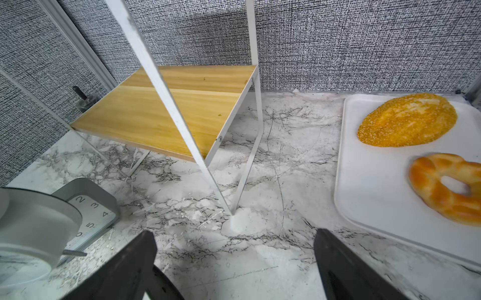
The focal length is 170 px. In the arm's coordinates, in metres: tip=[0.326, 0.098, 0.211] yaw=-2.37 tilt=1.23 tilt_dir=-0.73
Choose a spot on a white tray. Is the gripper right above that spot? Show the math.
White tray: pixel (377, 207)
Going straight down, the gripper lands at: (262, 287)
Error right in the image ≈ 0.194 m
Error up in the image ≈ 0.092 m
Image right, in the arm's axes = (cos(yaw), sin(yaw)) = (cos(-2.37), sin(-2.37)) = (-0.717, -0.697)
Image up, in the arm's axes = (-sin(yaw), cos(yaw)) = (0.697, -0.717)
Move = error right × image right + error up × image up = 0.194 × (-0.717, -0.697) + 0.092 × (0.697, -0.717) = (-0.075, -0.201) m
New position = tip + move = (0.326, 0.098) + (-0.075, -0.201) = (0.251, -0.103) m
Length of the move = √((-0.075)² + (-0.201)²) = 0.215 m
Lined up (within 0.02 m)? 0.215 ≥ 0.02, so no
